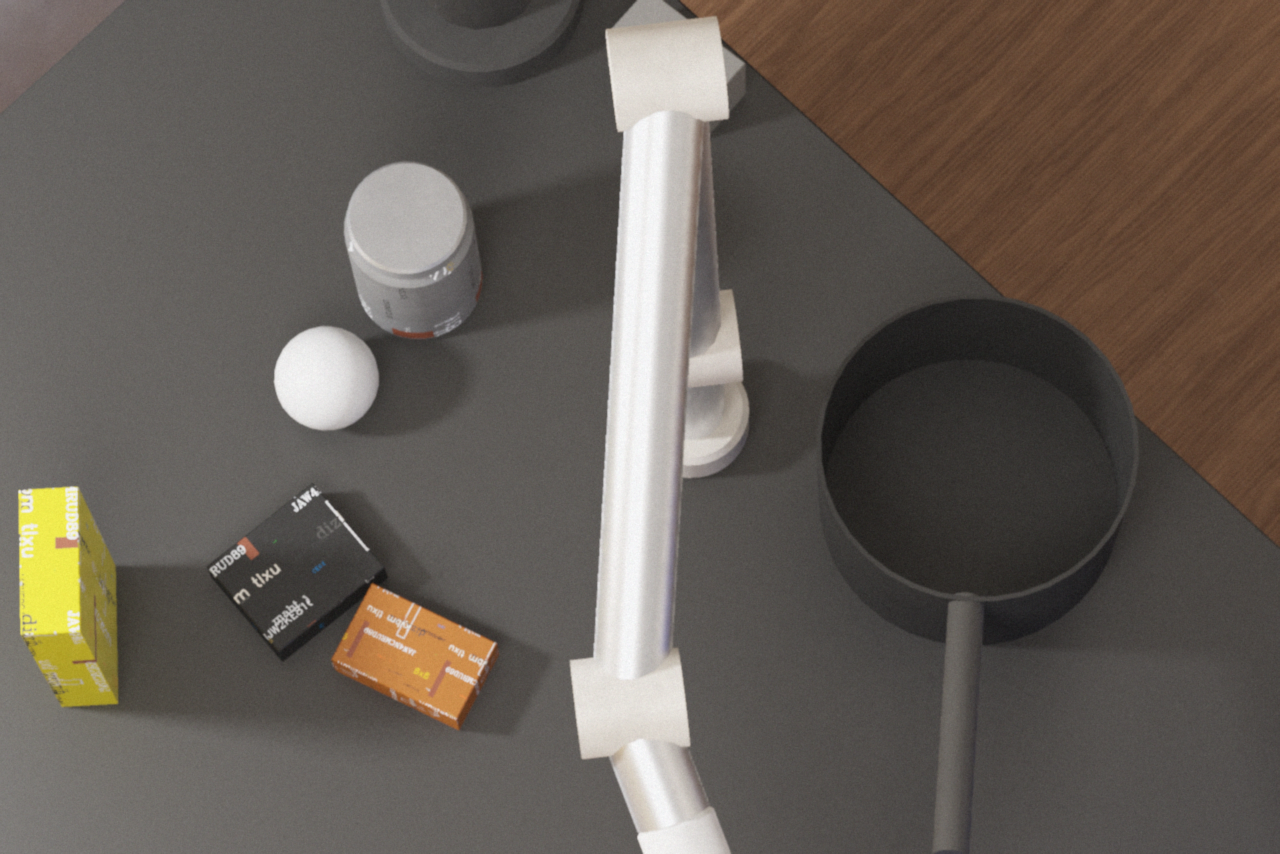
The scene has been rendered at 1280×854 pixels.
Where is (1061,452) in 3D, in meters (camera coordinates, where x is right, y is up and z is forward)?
(0.271, -0.016, 3.051)

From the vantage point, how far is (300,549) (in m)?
3.021

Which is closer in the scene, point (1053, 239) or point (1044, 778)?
point (1044, 778)

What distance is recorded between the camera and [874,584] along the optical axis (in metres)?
2.962

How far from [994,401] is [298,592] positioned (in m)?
0.465

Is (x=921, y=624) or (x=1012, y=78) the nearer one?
(x=921, y=624)

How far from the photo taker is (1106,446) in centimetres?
304.6

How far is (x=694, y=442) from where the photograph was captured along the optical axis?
9.931 ft

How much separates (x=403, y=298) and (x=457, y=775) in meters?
0.304

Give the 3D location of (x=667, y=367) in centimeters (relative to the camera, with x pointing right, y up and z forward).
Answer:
(1.5, 3.3, 263.3)

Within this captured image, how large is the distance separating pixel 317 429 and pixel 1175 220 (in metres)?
0.969

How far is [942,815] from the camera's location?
2842mm

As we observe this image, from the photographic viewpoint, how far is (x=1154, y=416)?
3735mm

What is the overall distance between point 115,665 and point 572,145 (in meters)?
0.458

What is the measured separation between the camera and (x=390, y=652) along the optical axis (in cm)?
299.7

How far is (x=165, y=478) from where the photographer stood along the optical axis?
306.5 cm

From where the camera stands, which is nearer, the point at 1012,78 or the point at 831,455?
the point at 831,455
